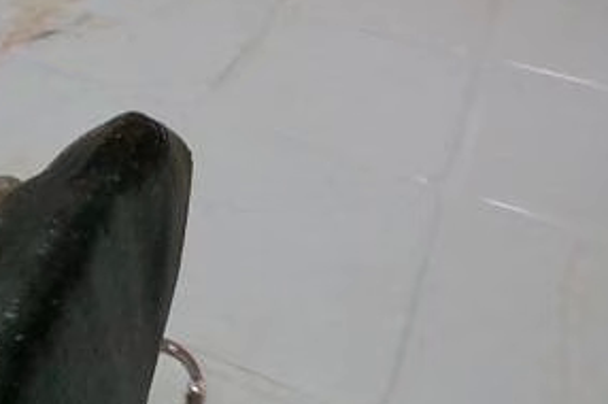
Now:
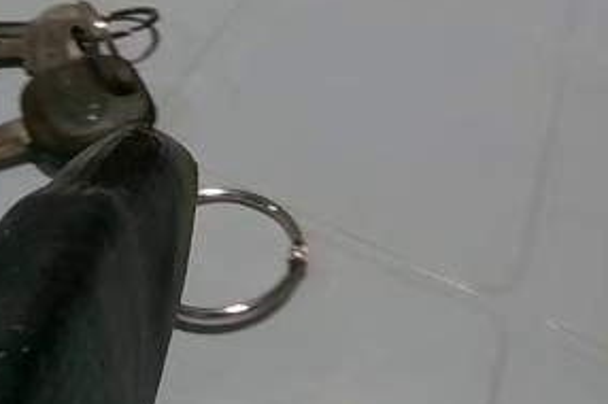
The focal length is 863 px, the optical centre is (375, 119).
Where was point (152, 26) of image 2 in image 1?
hidden
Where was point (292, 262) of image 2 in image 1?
[189, 396]
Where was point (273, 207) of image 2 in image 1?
[174, 347]
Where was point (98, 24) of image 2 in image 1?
hidden
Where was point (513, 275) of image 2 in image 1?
[383, 396]
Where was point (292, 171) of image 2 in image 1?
[193, 315]
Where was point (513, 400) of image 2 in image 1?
out of view
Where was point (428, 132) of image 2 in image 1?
[315, 274]
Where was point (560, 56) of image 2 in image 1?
[436, 199]
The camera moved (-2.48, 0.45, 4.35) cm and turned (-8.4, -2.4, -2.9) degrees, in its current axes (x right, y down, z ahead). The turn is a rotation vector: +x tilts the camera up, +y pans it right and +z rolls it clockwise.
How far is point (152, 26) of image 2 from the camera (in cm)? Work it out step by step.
Same point in image 1: hidden, so can't triangulate
Depth ≈ 27.5 cm
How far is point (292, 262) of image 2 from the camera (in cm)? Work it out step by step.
Same point in image 1: (189, 396)
Lens distortion: small
Corrected for the turn = (189, 396) rotated by (8.4, 2.4, 2.9) degrees = (222, 252)
Disparity in x = 222 − 292 = -70 px
Pixels from centre = 222 − 375 = -153 px
Depth = (focal length × move right − pixels from centre × move ahead) ÷ disparity = (863 × (-2.48) − (-153) × 4.35) ÷ (-70) = (-2140.24 − (-665.55)) ÷ (-70) = -1474.69 ÷ (-70) = 21.1 cm
